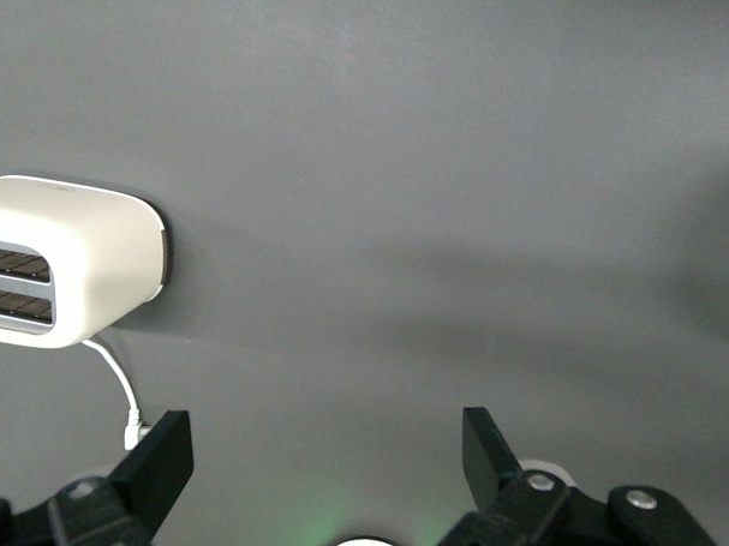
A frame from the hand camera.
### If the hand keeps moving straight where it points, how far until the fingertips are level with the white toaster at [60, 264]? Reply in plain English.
Only counting the approach direction, the white toaster at [60, 264] is forward of the fingertip plane by 0.249 m.

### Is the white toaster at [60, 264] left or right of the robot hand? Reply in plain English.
Horizontally, the white toaster at [60, 264] is offset from the gripper to the left.

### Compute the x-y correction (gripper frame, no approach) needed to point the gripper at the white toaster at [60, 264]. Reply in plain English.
In the tool frame, pointing the fingers straight at the white toaster at [60, 264] calls for a shift of 0.254 m to the left and 0.039 m up.

